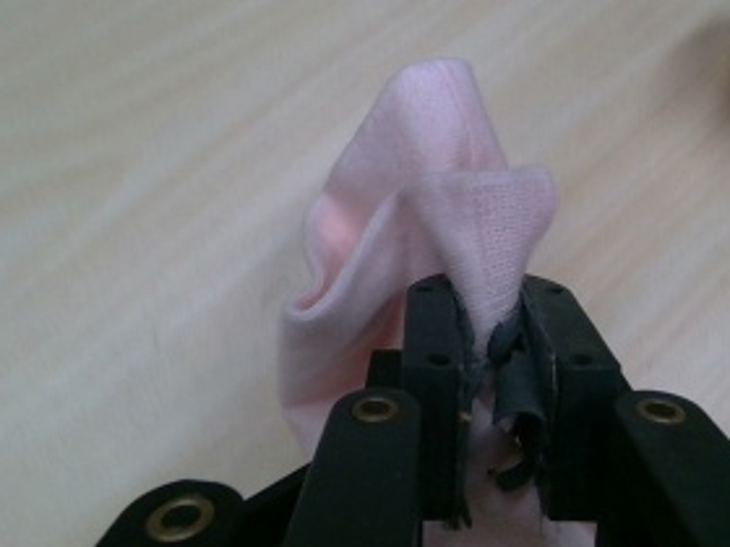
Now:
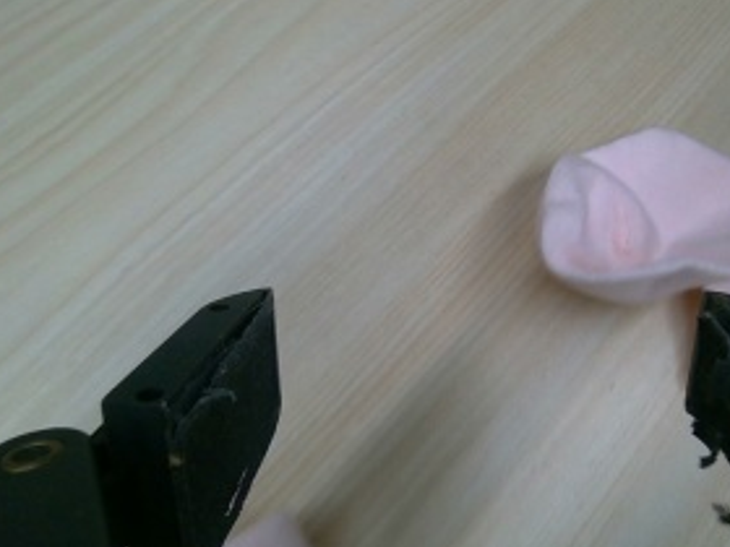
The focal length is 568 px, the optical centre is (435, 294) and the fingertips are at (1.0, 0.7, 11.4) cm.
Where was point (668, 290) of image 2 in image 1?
out of view
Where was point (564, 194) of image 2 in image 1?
out of view
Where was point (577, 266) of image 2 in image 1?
out of view
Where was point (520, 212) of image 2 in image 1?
[707, 52]
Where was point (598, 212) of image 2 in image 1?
out of view
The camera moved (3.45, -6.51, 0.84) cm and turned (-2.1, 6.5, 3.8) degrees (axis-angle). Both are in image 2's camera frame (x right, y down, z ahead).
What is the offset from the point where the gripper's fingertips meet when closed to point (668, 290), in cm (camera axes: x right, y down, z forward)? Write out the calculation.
Match in image 1: out of view, so can't triangulate
Estimated depth ≈ 15.5 cm
Right of the camera = (x - centre x) · depth / focal length = (668 - 435) · 15.5 / 568 = 6.4 cm
Down from the camera = (y - centre y) · depth / focal length = (290 - 294) · 15.5 / 568 = -0.1 cm
Offset = (right, down, depth) - fingertips = (6.4, -0.1, 15.5) - (1.0, 0.7, 11.4) = (5.4, -0.8, 4.1) cm
Would the fingertips close on that exact spot? no
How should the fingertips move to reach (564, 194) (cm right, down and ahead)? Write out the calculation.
Match in image 1: out of view, so can't triangulate
Estimated depth ≈ 16.8 cm
Right of the camera = (x - centre x) · depth / focal length = (564 - 435) · 16.8 / 568 = 3.8 cm
Down from the camera = (y - centre y) · depth / focal length = (194 - 294) · 16.8 / 568 = -3.0 cm
Offset = (right, down, depth) - fingertips = (3.8, -3.0, 16.8) - (1.0, 0.7, 11.4) = (2.8, -3.7, 5.4) cm
Would the fingertips close on that exact spot? no
